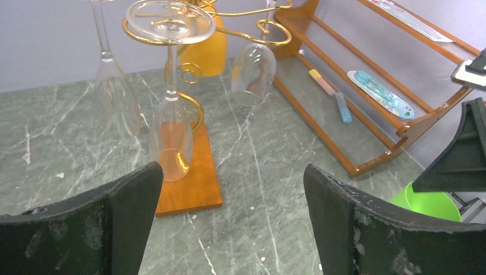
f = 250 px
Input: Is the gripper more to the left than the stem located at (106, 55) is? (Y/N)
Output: N
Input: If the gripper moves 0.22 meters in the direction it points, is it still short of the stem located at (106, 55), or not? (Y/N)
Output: N
